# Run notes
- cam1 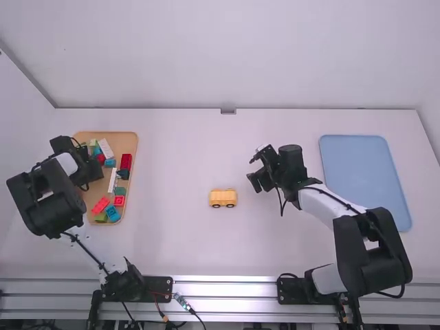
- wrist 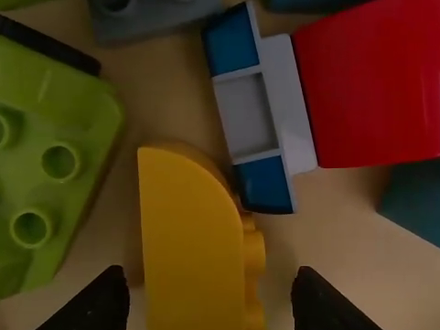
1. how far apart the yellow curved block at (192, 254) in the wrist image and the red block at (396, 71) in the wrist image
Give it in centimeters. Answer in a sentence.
Going straight from the yellow curved block at (192, 254) in the wrist image to the red block at (396, 71) in the wrist image covers 5.3 cm.
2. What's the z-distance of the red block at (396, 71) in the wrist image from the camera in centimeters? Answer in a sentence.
The depth of the red block at (396, 71) in the wrist image is 7.0 cm.
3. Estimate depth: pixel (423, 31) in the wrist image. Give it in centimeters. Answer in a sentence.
The image puts pixel (423, 31) in the wrist image at a depth of 6.8 cm.
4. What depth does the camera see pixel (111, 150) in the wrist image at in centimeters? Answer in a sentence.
From where the picture was taken, pixel (111, 150) in the wrist image is about 8.5 cm away.
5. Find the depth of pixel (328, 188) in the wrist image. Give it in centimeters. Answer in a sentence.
Pixel (328, 188) in the wrist image is at a depth of 10.0 cm.
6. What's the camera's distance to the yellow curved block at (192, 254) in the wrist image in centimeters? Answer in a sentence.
The estimated depth of the yellow curved block at (192, 254) in the wrist image from the camera is 6.7 cm.
